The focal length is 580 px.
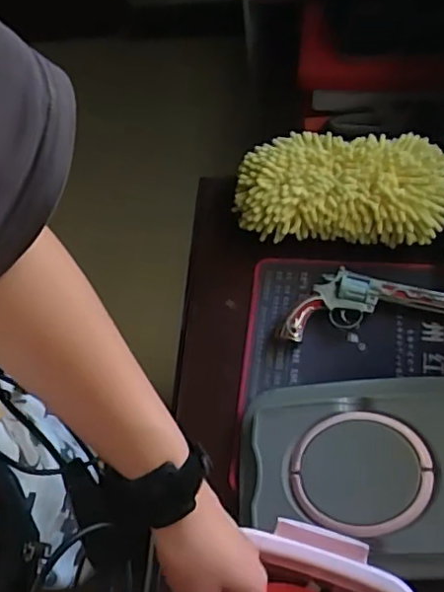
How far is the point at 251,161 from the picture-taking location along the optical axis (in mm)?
750

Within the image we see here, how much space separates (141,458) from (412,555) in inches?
11.59

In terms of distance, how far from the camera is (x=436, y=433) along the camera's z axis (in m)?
0.541

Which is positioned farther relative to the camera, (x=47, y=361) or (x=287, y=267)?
(x=287, y=267)

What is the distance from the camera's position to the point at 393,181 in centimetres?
69.2

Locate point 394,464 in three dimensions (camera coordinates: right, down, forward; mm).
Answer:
(163, 160, 547)

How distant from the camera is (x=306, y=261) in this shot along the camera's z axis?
2.393 feet

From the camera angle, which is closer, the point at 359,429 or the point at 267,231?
the point at 359,429

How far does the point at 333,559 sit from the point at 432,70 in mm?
965

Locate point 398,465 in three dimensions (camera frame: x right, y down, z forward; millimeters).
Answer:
(167, 160, 545)

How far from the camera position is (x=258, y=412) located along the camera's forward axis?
615 mm

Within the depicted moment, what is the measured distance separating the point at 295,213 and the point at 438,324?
21.1 cm

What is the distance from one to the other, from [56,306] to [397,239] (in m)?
0.472

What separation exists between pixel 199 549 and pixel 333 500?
228 millimetres

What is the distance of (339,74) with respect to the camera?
3.919 ft

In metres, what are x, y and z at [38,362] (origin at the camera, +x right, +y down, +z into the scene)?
(-0.109, 0.040, 0.348)

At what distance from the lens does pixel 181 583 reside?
0.376 metres

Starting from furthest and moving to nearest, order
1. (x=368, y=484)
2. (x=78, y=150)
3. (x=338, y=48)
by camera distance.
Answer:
(x=78, y=150)
(x=338, y=48)
(x=368, y=484)

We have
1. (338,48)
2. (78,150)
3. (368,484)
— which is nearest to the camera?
(368,484)

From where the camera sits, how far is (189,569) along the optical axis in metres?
0.369

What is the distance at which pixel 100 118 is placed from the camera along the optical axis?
5.555 feet

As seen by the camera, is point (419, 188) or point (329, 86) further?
point (329, 86)

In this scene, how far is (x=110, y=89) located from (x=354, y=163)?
1.153 m
